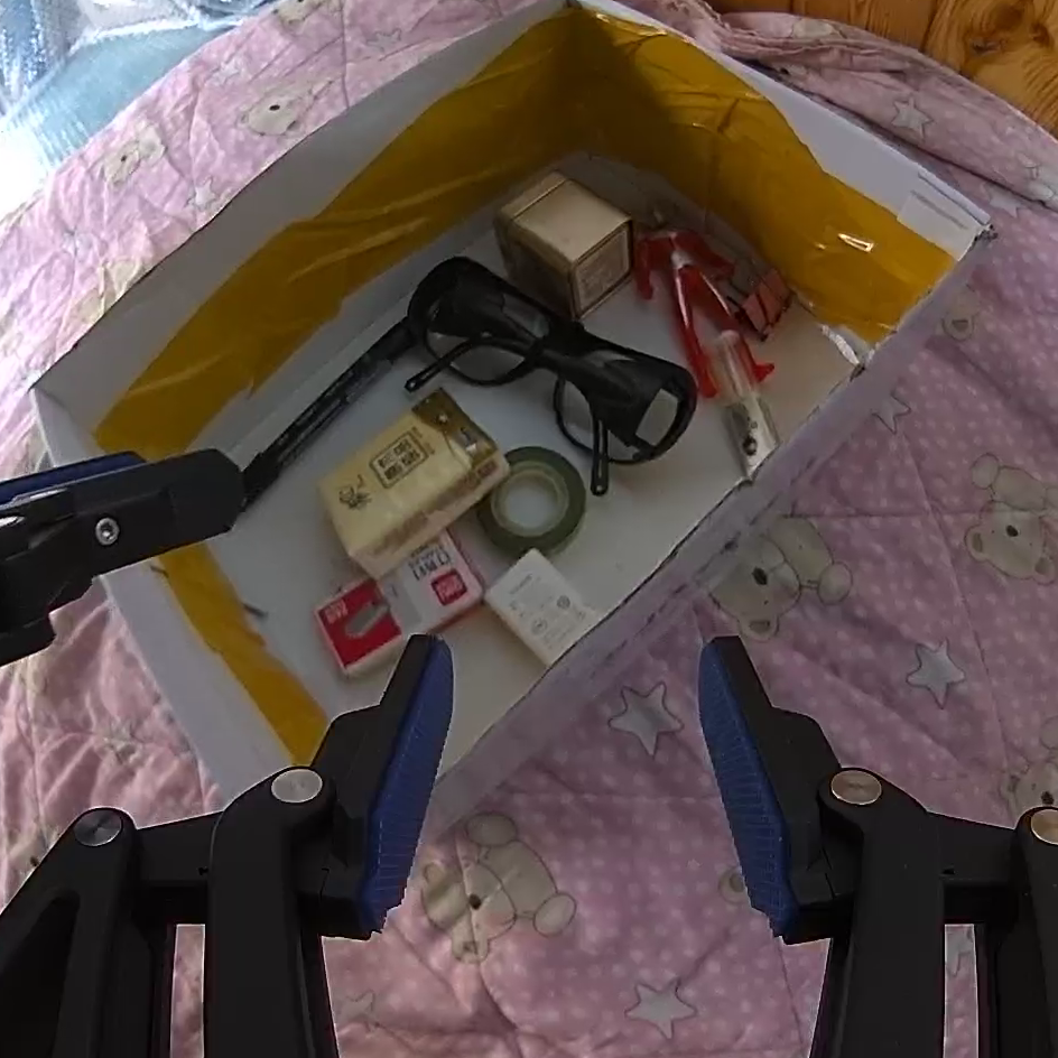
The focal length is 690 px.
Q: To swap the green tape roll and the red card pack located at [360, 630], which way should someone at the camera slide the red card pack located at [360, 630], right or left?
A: right
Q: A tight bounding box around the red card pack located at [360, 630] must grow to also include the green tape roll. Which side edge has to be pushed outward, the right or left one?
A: right
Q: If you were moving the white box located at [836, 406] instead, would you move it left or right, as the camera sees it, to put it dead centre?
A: left
